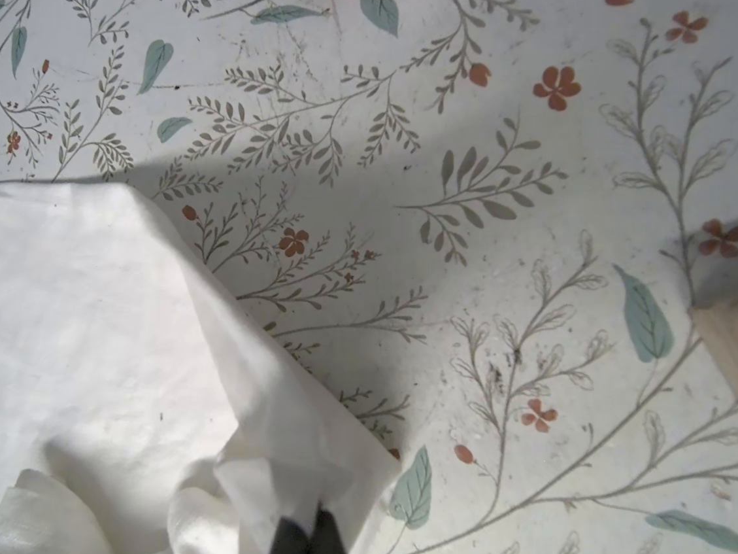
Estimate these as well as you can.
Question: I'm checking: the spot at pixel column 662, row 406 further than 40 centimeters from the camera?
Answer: no

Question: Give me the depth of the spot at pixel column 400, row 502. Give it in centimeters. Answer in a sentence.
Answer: The spot at pixel column 400, row 502 sits 19.3 centimeters from the camera.

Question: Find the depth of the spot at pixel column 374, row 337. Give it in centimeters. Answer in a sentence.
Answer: Relative to the camera, the spot at pixel column 374, row 337 sits at a depth of 20.1 centimeters.

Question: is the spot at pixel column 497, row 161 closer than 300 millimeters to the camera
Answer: yes

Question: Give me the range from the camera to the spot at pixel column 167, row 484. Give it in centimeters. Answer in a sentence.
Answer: Along the camera's viewing axis, the spot at pixel column 167, row 484 is 21.8 centimeters out.

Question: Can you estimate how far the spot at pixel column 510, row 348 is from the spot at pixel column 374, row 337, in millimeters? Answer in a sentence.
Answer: The distance separating the spot at pixel column 374, row 337 and the spot at pixel column 510, row 348 is roughly 56 millimeters.

